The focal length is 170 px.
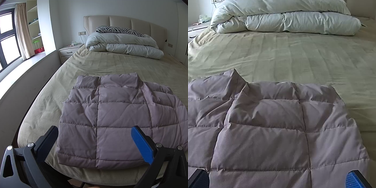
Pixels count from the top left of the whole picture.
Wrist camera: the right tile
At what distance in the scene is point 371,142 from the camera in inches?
12.99

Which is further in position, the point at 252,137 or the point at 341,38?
the point at 341,38

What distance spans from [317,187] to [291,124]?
0.110 m

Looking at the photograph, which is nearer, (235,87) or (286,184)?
(286,184)

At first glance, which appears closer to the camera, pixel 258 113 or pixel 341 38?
pixel 258 113

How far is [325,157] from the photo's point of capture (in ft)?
0.761

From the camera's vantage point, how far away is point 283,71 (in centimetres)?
58.4

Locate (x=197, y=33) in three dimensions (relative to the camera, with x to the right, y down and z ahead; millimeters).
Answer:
(-904, -700, 1580)

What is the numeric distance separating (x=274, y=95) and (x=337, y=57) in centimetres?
47.2

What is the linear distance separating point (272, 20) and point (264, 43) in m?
0.242

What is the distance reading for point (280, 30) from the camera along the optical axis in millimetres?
986

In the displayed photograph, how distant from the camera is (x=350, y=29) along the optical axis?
92.6 centimetres

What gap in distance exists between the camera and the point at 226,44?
2.685 feet

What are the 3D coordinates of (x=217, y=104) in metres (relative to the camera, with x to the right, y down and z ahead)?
(-0.119, 0.017, 0.294)

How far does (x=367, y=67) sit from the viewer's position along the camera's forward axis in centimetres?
63.2

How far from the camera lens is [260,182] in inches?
7.57

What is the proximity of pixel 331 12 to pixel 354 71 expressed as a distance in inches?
21.34

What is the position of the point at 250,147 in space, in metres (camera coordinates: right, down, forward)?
(-0.045, 0.074, 0.220)

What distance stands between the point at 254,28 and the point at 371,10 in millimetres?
1509

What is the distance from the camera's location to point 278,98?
33.3cm

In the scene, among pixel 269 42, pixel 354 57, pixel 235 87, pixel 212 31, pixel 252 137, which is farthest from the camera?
pixel 212 31

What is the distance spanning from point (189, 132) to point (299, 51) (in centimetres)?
59.9

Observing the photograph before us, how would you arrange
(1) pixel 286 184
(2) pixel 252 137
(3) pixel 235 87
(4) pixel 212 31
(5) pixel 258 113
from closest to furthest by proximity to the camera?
(1) pixel 286 184
(2) pixel 252 137
(5) pixel 258 113
(3) pixel 235 87
(4) pixel 212 31
